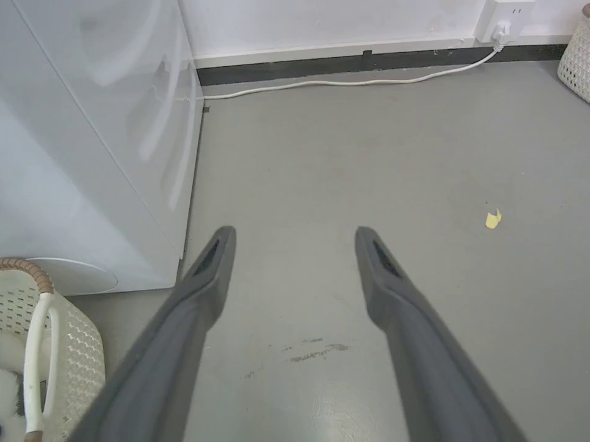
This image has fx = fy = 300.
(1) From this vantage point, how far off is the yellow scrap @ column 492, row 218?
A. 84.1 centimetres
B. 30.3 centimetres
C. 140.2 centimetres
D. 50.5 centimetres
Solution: D
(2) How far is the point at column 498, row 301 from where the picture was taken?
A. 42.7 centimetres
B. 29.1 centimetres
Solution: A
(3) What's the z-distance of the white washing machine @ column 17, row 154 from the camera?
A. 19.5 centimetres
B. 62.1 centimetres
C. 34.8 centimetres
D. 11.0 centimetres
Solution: A
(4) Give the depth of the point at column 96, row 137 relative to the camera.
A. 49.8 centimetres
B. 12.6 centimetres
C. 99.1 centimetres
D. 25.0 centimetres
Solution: D
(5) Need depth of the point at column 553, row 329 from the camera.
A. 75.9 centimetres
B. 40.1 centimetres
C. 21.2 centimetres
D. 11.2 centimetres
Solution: B
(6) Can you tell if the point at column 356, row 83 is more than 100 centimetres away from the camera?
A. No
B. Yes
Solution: A
